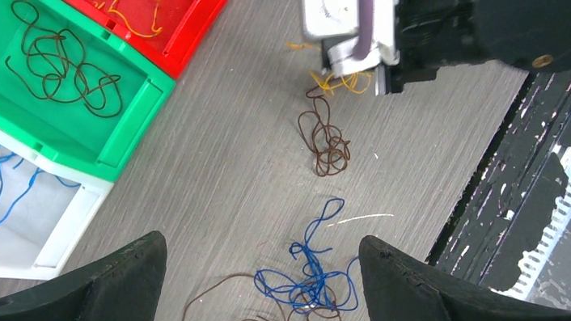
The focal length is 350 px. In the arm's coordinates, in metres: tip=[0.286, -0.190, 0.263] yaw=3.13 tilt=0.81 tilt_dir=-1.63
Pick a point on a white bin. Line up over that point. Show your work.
White bin: at (23, 251)
Spot straight below the gripper: (252, 197)
Error right in the image: about -0.238 m
Error up in the image: about -0.053 m
Image right, in the arm's axes = (cos(yaw), sin(yaw)) = (cos(3.13), sin(3.13)) = (-1.000, 0.012)
Image up, in the arm's axes = (-sin(yaw), cos(yaw)) = (-0.012, -1.000)
Move = error right * image right + error up * image up = -0.238 * (-1.000, 0.012) + (-0.053) * (-0.012, -1.000) = (0.239, 0.050) m
New position = tip + move = (0.286, -0.190) + (0.239, 0.050) = (0.525, -0.140) m
Length of the move = sqrt(0.239^2 + 0.050^2) = 0.244 m
Lined up to begin with (within 0.02 m)? 0.244 >= 0.02, so no
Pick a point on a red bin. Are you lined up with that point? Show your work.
Red bin: at (162, 26)
Spot straight below the gripper: (252, 197)
Error right in the image: about -0.095 m
Error up in the image: about 0.182 m
Image right, in the arm's axes = (cos(yaw), sin(yaw)) = (cos(3.13), sin(3.13)) = (-1.000, 0.012)
Image up, in the arm's axes = (-sin(yaw), cos(yaw)) = (-0.012, -1.000)
Move = error right * image right + error up * image up = -0.095 * (-1.000, 0.012) + 0.182 * (-0.012, -1.000) = (0.093, -0.183) m
New position = tip + move = (0.286, -0.190) + (0.093, -0.183) = (0.379, -0.373) m
Length of the move = sqrt(0.093^2 + (-0.183)^2) = 0.205 m
Lined up (within 0.02 m)? 0.205 >= 0.02, so no
